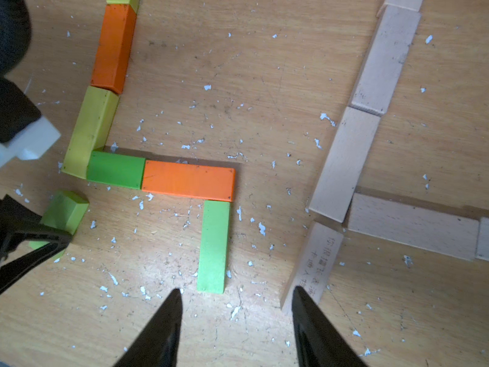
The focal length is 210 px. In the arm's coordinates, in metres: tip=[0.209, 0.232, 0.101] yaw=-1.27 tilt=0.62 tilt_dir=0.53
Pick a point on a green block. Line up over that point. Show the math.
Green block: pixel (215, 216)
Where the gripper would land: (249, 256)
Offset right in the image ~ -0.030 m
Offset up in the image ~ 0.034 m
Image right, in the arm's axes = (cos(yaw), sin(yaw)) = (cos(-1.27), sin(-1.27)) = (0.296, -0.955)
Image up, in the arm's axes = (-sin(yaw), cos(yaw)) = (0.955, 0.296)
Move = offset right * image right + offset up * image up = -0.030 * (0.296, -0.955) + 0.034 * (0.955, 0.296) = (0.024, 0.039) m
Target = tip + move = (0.209, 0.232) + (0.024, 0.039) = (0.233, 0.271) m
Distance to move = sqrt(0.024**2 + 0.039**2) = 0.046 m
Lined up to begin with (within 0.02 m)? 0.046 >= 0.02, so no
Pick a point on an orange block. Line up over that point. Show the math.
Orange block: pixel (205, 182)
Where the gripper would land: (249, 256)
Offset right in the image ~ -0.040 m
Offset up in the image ~ 0.063 m
Image right, in the arm's axes = (cos(yaw), sin(yaw)) = (cos(-1.27), sin(-1.27)) = (0.296, -0.955)
Image up, in the arm's axes = (-sin(yaw), cos(yaw)) = (0.955, 0.296)
Move = offset right * image right + offset up * image up = -0.040 * (0.296, -0.955) + 0.063 * (0.955, 0.296) = (0.048, 0.057) m
Target = tip + move = (0.209, 0.232) + (0.048, 0.057) = (0.257, 0.289) m
Distance to move = sqrt(0.048**2 + 0.057**2) = 0.075 m
Lined up to begin with (within 0.02 m)? 0.075 >= 0.02, so no
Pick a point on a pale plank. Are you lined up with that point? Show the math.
Pale plank: pixel (443, 233)
Where the gripper would land: (249, 256)
Offset right in the image ~ 0.150 m
Offset up in the image ~ 0.024 m
Image right, in the arm's axes = (cos(yaw), sin(yaw)) = (cos(-1.27), sin(-1.27)) = (0.296, -0.955)
Image up, in the arm's axes = (-sin(yaw), cos(yaw)) = (0.955, 0.296)
Move = offset right * image right + offset up * image up = 0.150 * (0.296, -0.955) + 0.024 * (0.955, 0.296) = (0.067, -0.136) m
Target = tip + move = (0.209, 0.232) + (0.067, -0.136) = (0.276, 0.096) m
Distance to move = sqrt(0.067**2 + (-0.136)**2) = 0.152 m
Lined up (within 0.02 m)? 0.152 >= 0.02, so no
